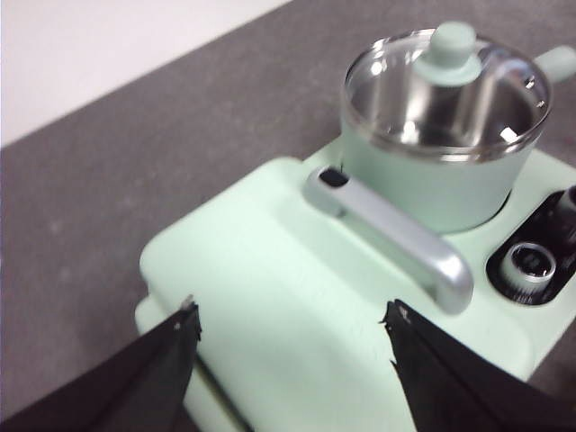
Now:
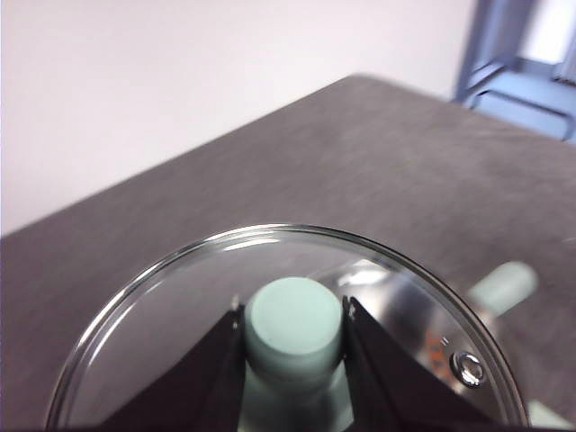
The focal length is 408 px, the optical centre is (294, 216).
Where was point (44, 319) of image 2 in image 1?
[168, 135]
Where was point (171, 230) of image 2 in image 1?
[257, 74]
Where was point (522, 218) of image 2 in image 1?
out of view
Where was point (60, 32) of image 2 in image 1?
out of view
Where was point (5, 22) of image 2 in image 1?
out of view
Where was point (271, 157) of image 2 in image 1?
[342, 14]
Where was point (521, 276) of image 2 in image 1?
[570, 55]
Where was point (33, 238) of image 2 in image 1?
[149, 84]
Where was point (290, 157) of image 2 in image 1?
[360, 13]
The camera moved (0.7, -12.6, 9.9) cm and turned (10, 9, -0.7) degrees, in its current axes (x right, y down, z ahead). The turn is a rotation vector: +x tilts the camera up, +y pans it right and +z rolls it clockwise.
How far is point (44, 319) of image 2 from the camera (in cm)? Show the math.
Match in image 1: (168, 135)
Lens distortion: small
Corrected for the turn = (168, 135) rotated by (-10, -9, 0.7) degrees = (98, 203)
Disparity in y = 203 − 319 = -116 px
Pixels from centre = 203 − 216 = -13 px
Depth = (focal length × move down − pixels from centre × move ahead) / disparity = (408 × (-12.6) − (-13) × 9.9) / (-116) = (-5140.8 − (-128.7)) / (-116) = -5012.1 / (-116) = 43.2 cm
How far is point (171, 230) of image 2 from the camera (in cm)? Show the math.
Match in image 1: (257, 74)
Lens distortion: small
Corrected for the turn = (257, 74) rotated by (-10, -9, 0.7) degrees = (195, 147)
Disparity in y = 147 − 230 = -83 px
Pixels from centre = 147 − 216 = -69 px
Depth = (focal length × move down − pixels from centre × move ahead) / disparity = (408 × (-12.6) − (-69) × 9.9) / (-83) = (-5140.8 − (-683.1)) / (-83) = -4457.7 / (-83) = 53.7 cm
